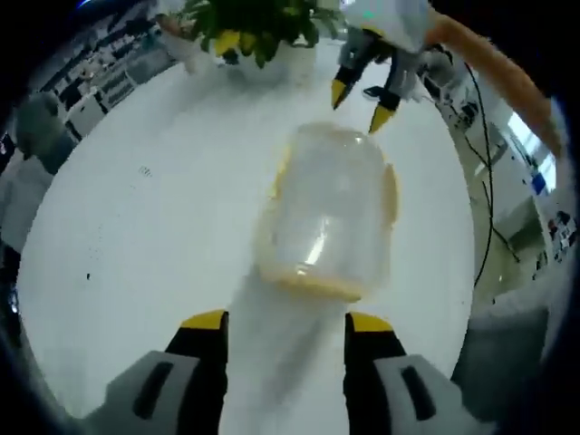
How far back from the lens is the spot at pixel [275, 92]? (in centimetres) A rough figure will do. 36 centimetres
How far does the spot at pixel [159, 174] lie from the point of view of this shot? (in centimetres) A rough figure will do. 25 centimetres
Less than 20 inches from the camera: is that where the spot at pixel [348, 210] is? yes
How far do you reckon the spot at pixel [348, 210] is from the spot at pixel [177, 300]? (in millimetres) 235 millimetres
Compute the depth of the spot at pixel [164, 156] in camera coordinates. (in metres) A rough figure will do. 0.27 metres
